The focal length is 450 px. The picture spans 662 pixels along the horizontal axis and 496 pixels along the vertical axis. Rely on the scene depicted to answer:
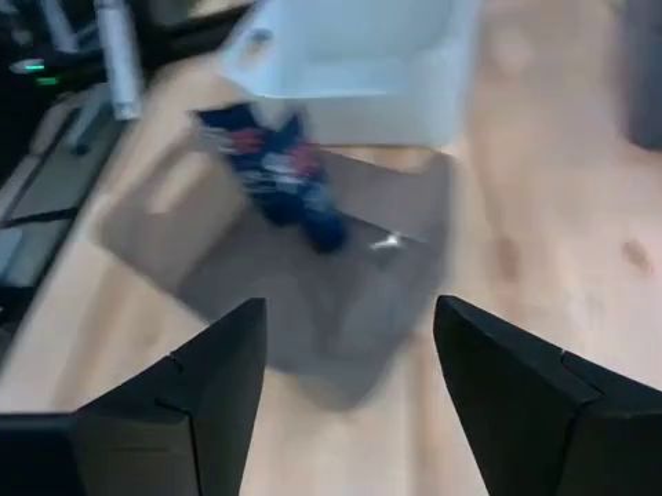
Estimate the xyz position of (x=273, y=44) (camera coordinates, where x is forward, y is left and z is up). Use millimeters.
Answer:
(427, 55, 196)

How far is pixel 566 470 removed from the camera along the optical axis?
0.216ft

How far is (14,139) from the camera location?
2.346 metres

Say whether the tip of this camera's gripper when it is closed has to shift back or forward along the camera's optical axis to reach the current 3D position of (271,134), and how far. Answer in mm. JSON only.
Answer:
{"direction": "forward", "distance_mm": 131}

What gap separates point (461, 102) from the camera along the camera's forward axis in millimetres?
349

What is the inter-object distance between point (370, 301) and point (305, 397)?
71 mm

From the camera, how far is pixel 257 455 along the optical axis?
0.811ft

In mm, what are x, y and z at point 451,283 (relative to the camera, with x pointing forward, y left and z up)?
(277, -73, -21)

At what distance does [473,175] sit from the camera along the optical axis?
0.323 metres

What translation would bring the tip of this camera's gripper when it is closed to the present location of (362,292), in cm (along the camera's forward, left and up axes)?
(18.0, -1.3, -1.1)

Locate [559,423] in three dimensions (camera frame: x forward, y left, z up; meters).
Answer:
(0.067, -0.034, -0.026)

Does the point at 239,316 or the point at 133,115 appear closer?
the point at 239,316

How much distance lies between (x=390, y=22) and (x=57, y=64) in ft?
1.728

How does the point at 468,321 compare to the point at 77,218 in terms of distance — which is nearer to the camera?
the point at 468,321

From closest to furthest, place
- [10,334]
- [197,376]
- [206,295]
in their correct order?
1. [197,376]
2. [206,295]
3. [10,334]

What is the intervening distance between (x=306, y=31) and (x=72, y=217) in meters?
0.300

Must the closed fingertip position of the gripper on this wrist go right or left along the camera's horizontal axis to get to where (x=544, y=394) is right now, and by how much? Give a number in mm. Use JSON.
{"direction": "right", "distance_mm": 26}

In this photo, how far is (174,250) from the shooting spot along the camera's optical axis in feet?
1.078

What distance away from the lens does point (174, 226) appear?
0.328m

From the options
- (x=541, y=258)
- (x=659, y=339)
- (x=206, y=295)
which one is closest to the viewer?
(x=659, y=339)

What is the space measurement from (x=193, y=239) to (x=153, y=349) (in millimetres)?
85

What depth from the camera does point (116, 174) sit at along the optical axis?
1.522 ft

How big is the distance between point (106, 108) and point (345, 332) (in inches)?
18.84

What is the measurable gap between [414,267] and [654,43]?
0.177m

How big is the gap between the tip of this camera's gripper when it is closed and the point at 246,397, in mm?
35

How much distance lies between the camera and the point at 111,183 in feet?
1.495

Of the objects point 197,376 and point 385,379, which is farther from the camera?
point 385,379
